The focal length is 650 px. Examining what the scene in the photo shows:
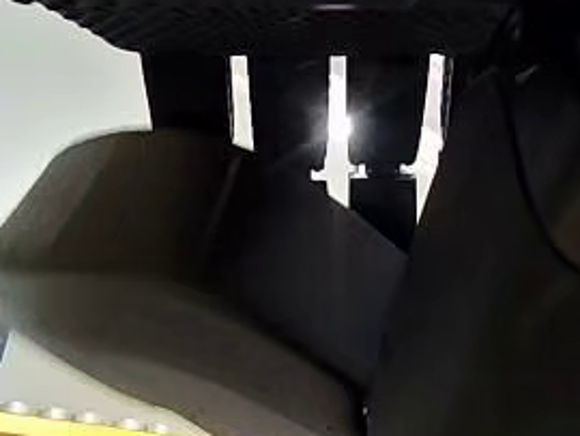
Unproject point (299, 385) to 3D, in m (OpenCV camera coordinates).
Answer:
(0.002, 0.026, 0.101)

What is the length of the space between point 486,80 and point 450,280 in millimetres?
23

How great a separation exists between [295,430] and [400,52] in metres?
0.061

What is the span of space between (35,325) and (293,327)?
0.041 meters

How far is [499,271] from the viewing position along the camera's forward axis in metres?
0.069

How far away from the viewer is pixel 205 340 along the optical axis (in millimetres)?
99

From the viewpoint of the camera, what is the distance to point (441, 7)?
0.237ft

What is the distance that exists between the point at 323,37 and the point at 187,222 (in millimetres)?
33

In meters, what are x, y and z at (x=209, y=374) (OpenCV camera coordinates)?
(-0.012, 0.024, 0.103)

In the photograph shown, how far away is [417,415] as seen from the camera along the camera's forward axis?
0.269 ft

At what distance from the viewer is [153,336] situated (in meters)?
0.100

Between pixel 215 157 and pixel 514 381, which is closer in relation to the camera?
pixel 514 381

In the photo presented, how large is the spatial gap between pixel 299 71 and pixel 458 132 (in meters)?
0.038

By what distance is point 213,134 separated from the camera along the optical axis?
10.2 centimetres

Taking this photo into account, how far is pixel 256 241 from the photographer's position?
3.83 inches

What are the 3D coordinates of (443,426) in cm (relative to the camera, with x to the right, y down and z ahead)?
(1.8, 2.5, 7.9)

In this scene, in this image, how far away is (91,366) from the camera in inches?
4.28

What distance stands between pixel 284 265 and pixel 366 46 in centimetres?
3.5

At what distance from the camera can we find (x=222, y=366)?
10.2cm

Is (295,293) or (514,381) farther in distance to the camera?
(295,293)
